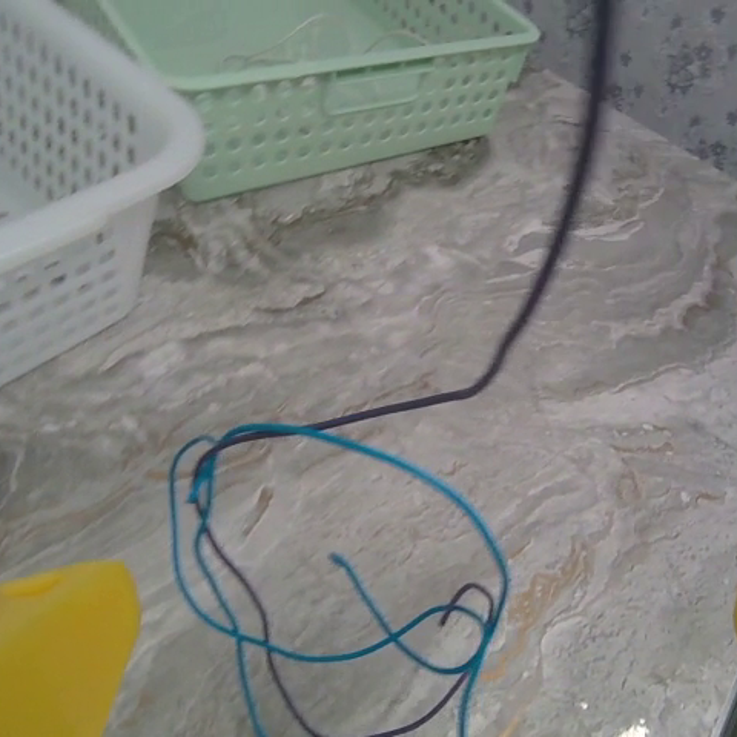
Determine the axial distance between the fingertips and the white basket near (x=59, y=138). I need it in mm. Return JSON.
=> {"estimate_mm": 233}
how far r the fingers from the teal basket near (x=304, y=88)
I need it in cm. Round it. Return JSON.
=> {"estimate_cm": 31}
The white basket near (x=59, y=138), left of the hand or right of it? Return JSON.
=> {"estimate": "left"}
